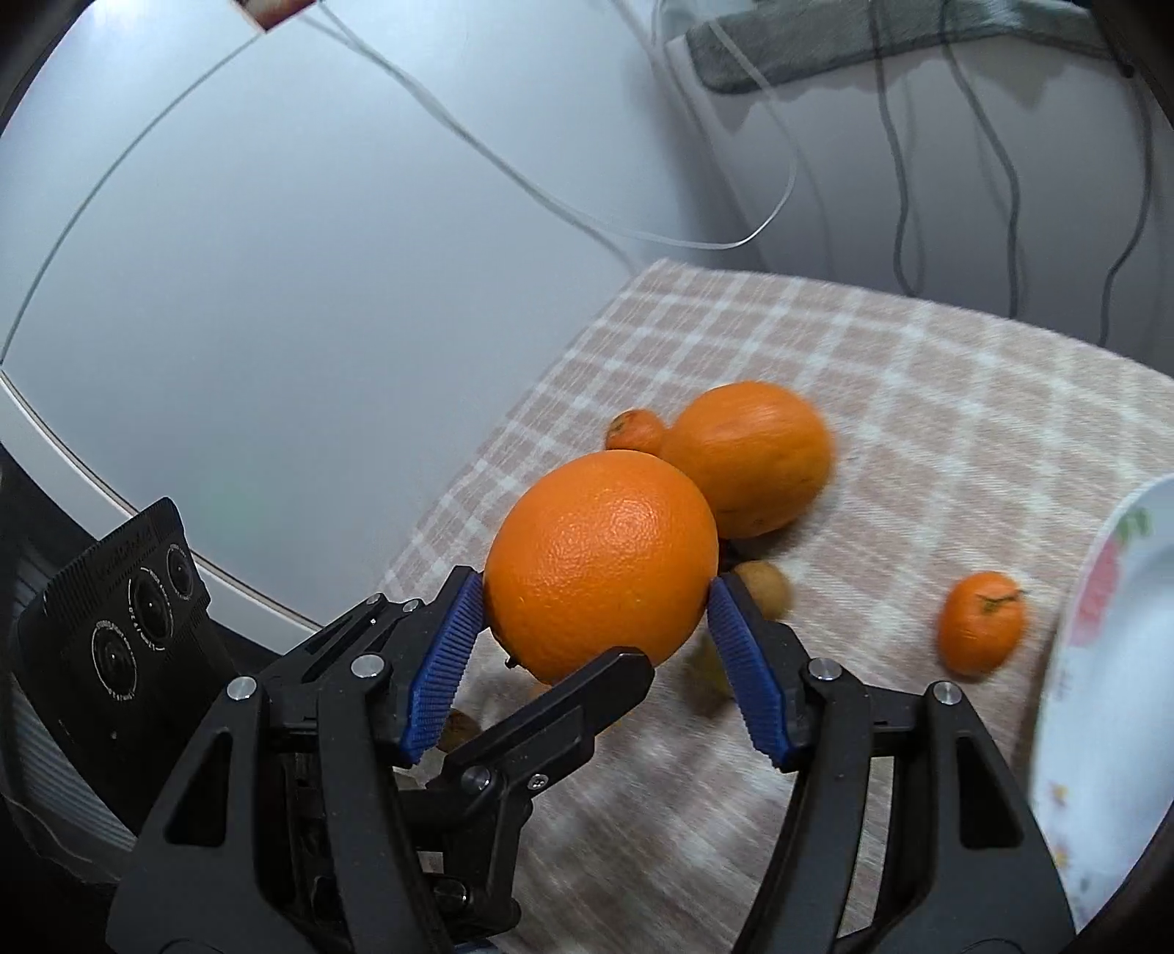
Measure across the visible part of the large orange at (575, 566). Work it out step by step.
Physical size: about 6.4 cm
Edges: (484, 583), (717, 542)
Apparent size = sqrt((717 - 484)^2 + (583 - 542)^2) = 237 px
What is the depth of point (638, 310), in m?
0.36
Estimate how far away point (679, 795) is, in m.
0.14
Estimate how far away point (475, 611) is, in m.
0.11
